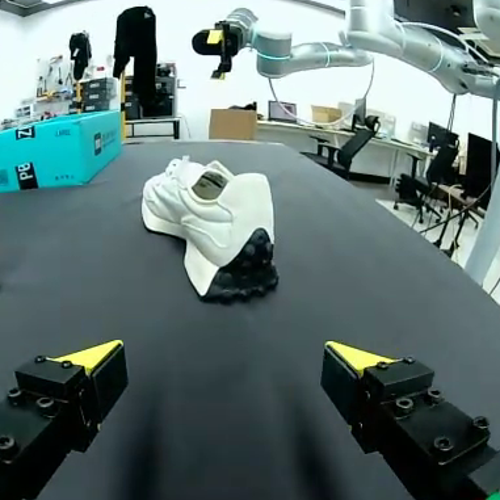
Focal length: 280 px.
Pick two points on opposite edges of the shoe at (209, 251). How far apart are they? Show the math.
Real size: about 14.2 cm
Edge pixels: (204, 166), (213, 299)
Apparent size = sqrt((213 - 204)^2 + (299 - 166)^2) = 133 px
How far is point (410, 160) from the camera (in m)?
3.670
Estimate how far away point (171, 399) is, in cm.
17.4
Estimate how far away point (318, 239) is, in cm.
40.2
